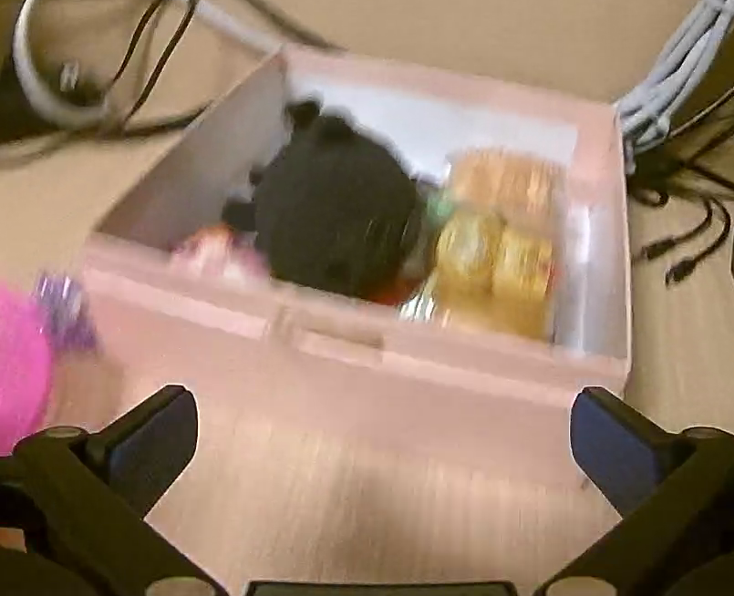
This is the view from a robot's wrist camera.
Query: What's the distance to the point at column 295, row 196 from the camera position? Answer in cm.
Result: Approx. 27.7 cm.
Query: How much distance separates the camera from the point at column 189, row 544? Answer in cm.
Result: Approx. 22.2 cm.
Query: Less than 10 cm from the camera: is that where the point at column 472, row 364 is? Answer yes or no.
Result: No.
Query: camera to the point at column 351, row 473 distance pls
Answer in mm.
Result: Approx. 247 mm.
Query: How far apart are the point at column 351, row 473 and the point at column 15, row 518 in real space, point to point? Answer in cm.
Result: Approx. 17.6 cm.
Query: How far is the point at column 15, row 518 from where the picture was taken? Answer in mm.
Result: Approx. 79 mm.
